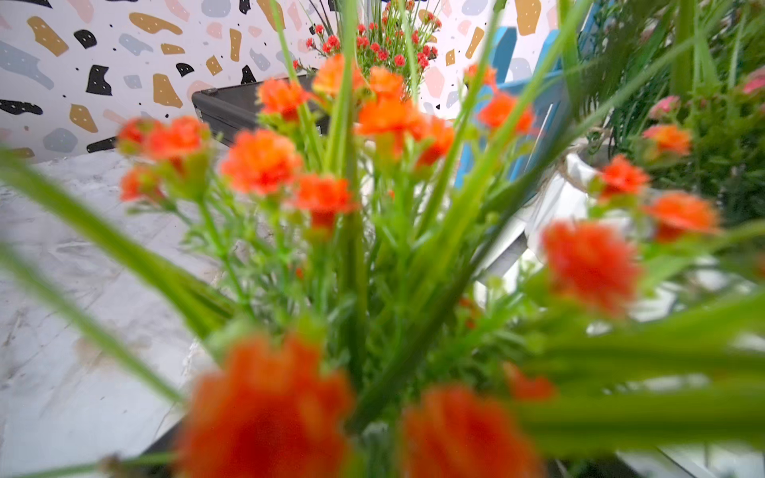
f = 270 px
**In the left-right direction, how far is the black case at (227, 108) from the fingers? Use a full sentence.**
Seen from the wrist camera, the black case at (227, 108) is offset from the fingertips by 215 millimetres to the left.

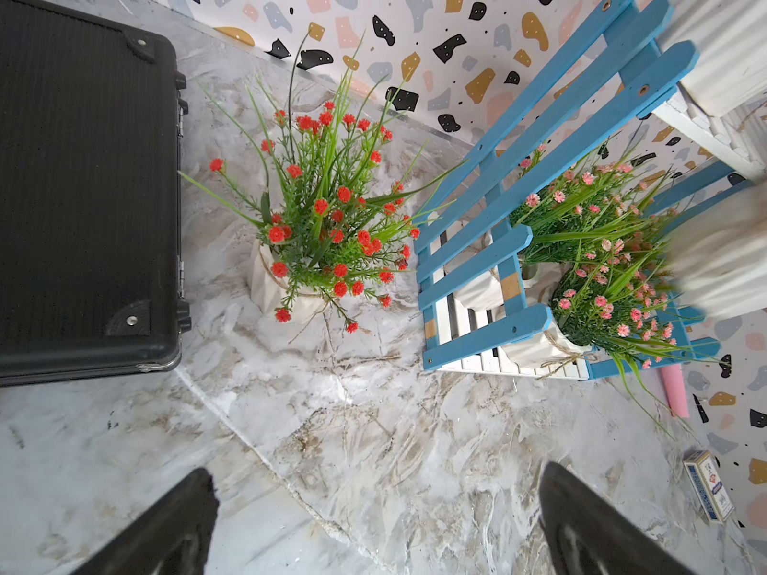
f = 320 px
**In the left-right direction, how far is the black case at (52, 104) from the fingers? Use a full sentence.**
Seen from the wrist camera, the black case at (52, 104) is offset from the fingertips by 245 millimetres to the left.

